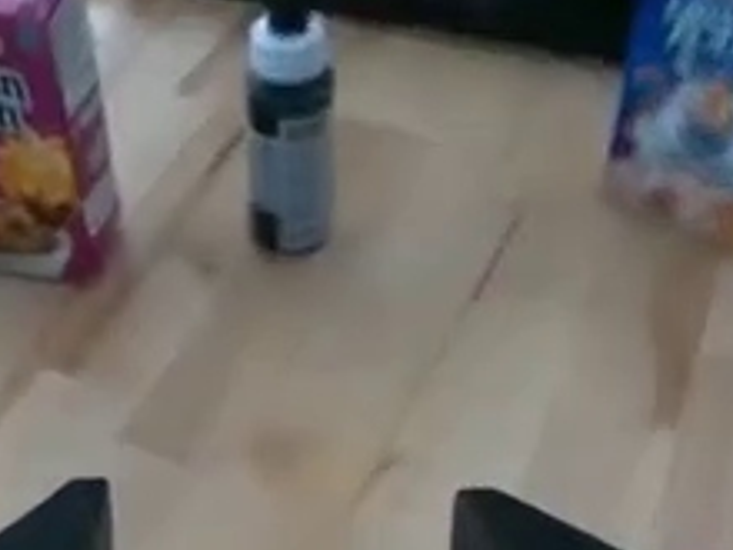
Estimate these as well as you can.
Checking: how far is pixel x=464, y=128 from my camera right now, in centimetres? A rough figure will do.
52
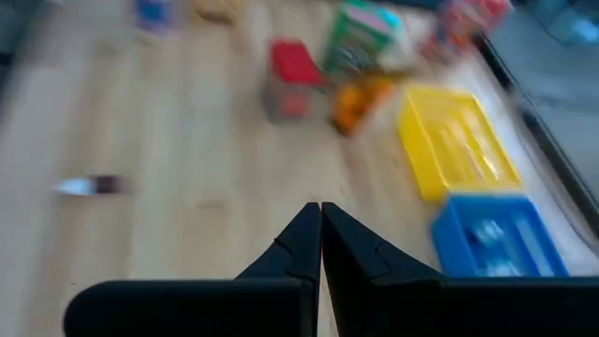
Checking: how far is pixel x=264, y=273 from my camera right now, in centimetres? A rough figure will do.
6
